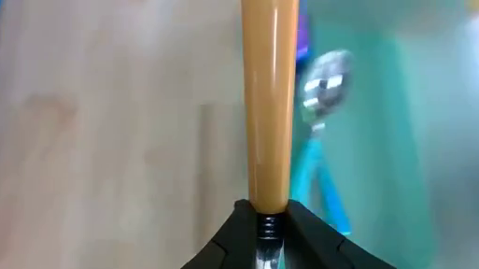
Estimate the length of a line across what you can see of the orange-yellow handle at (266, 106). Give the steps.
Real span: about 1.5 cm
Endpoints: (246, 106), (292, 106)
Apparent span = 292 - 246 = 46 px
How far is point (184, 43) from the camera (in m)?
0.24
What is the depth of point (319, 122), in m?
0.26
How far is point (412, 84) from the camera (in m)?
0.30
